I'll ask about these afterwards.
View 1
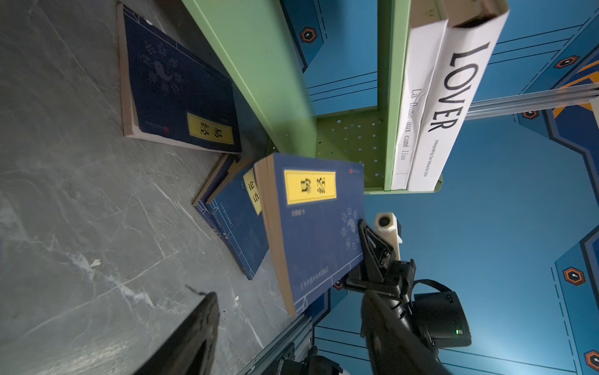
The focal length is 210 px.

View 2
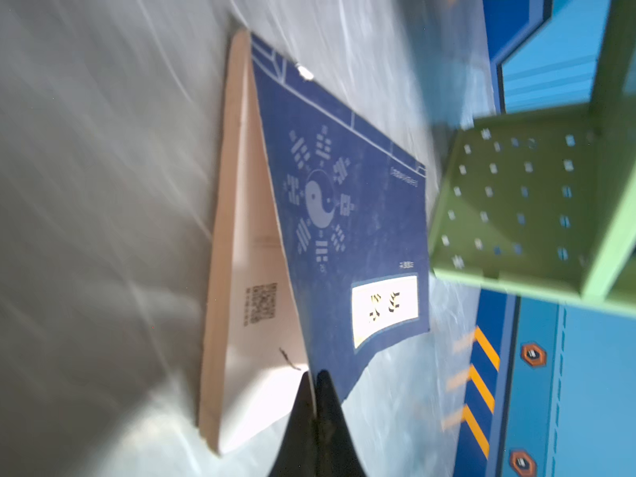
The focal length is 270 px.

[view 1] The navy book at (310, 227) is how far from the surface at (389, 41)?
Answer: 17 centimeters
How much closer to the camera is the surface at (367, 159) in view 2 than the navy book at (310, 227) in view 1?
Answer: 6 centimeters
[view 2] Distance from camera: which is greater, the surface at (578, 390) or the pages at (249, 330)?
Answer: The surface at (578, 390)
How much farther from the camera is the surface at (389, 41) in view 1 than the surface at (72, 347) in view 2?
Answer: 10 centimeters
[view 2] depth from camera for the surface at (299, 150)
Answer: 11 centimeters
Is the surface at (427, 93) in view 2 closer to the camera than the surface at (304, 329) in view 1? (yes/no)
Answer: Yes
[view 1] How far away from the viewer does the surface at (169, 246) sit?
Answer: 27 centimeters
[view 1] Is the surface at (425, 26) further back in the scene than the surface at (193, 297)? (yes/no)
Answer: No
